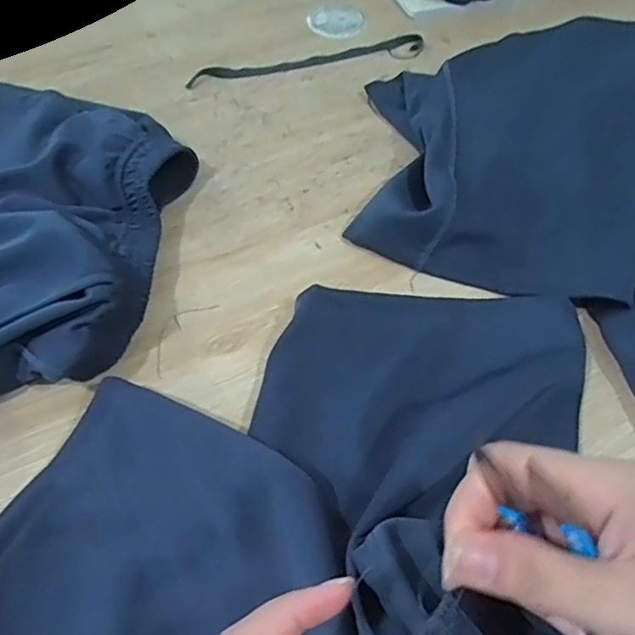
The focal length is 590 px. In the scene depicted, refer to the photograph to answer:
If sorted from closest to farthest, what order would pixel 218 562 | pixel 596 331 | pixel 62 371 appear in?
pixel 218 562 < pixel 62 371 < pixel 596 331

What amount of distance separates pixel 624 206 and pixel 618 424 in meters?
0.16

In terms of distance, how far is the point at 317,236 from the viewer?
1.589 feet

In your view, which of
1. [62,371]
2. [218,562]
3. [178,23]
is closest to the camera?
[218,562]

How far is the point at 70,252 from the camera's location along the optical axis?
1.258 ft

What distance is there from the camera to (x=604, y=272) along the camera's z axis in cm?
42.5

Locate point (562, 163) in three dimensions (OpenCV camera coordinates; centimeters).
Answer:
(18.4, -11.6, 44.3)

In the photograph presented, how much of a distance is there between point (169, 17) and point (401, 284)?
447mm

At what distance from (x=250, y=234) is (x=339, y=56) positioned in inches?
10.36

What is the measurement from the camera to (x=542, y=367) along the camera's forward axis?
393 millimetres

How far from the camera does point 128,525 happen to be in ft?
1.12

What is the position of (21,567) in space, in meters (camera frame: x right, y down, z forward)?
(-0.166, 0.140, 0.330)

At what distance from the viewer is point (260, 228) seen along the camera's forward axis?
0.49 meters

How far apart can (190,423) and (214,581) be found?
91mm

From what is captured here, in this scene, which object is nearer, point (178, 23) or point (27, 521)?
point (27, 521)

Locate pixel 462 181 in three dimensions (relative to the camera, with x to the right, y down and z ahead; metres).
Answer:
(0.113, -0.106, 0.457)

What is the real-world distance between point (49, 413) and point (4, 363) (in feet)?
0.14

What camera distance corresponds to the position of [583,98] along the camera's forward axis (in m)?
0.47

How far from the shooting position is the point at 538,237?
437 millimetres

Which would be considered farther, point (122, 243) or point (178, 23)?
point (178, 23)

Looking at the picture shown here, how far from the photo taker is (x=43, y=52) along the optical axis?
0.62 meters

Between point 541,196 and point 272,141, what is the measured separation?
0.810 ft

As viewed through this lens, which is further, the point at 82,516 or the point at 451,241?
the point at 451,241
